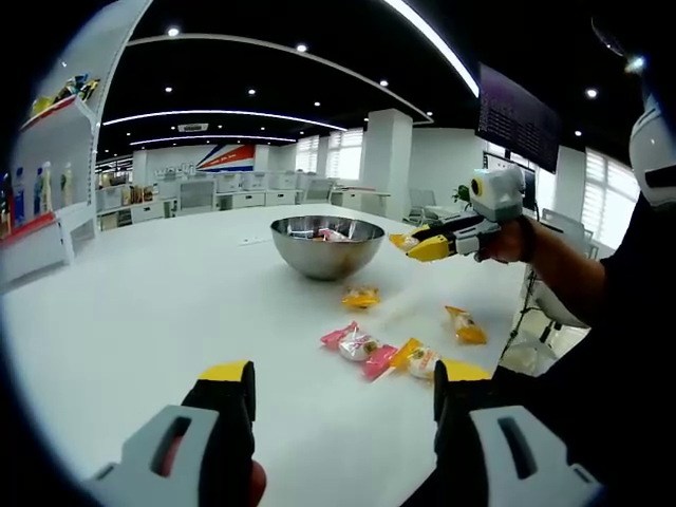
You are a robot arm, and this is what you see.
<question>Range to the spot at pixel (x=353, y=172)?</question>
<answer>562 centimetres</answer>
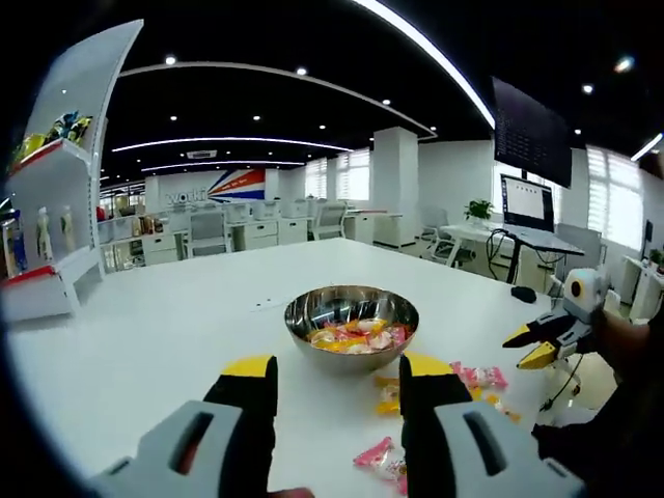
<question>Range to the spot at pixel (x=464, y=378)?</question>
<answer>25 centimetres</answer>
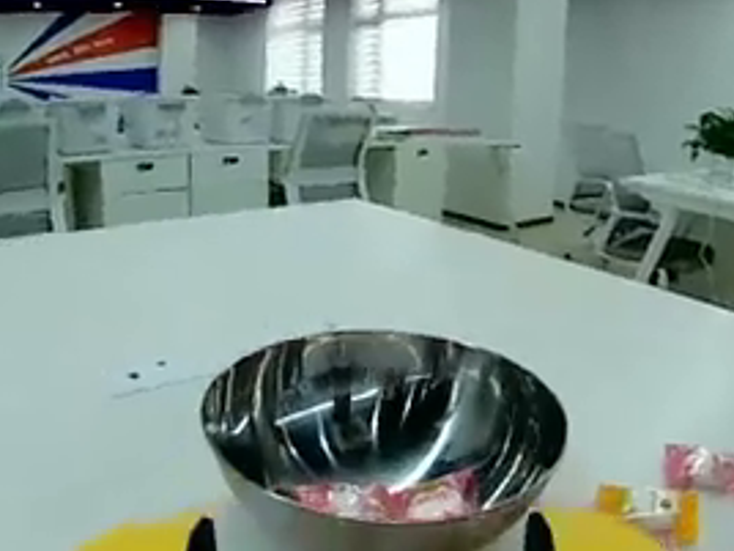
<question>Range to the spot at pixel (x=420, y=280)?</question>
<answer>80 centimetres</answer>
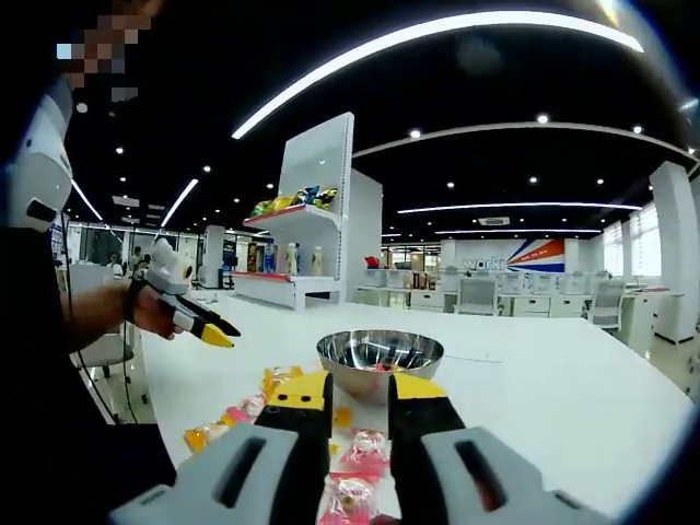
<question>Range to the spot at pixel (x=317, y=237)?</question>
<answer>143 centimetres</answer>
